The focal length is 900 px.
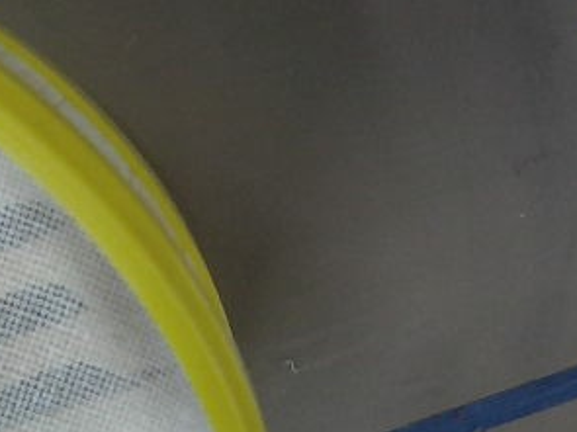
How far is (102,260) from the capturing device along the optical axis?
0.520ft

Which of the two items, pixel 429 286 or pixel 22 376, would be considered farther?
pixel 429 286

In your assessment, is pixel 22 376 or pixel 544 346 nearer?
pixel 22 376

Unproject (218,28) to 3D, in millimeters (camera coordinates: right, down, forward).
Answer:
(-19, -51, 247)

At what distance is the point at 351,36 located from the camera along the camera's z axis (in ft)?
0.830

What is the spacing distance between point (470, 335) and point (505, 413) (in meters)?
0.027

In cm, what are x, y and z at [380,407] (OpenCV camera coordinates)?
(2.7, 5.7, 27.2)

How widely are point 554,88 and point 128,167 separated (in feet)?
0.533

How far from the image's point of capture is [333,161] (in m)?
0.258

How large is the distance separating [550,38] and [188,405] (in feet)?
0.512

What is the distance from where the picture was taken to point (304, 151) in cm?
25.6

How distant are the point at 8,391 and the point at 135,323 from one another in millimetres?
31

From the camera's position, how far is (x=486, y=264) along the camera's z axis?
0.269 m

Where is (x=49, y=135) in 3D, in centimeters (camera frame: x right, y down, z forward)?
(-3.3, -1.1, 12.2)

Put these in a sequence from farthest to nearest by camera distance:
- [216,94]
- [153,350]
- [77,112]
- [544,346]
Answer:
[544,346] → [216,94] → [153,350] → [77,112]

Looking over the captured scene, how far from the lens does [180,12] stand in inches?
9.66

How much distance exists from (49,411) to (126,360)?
0.066 feet

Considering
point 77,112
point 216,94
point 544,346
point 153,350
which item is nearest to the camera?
point 77,112

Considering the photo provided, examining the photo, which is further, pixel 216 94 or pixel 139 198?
pixel 216 94

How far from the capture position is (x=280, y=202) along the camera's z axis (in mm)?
258

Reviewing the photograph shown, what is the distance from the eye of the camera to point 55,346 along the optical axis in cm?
16.7

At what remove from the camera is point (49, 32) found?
0.241 m
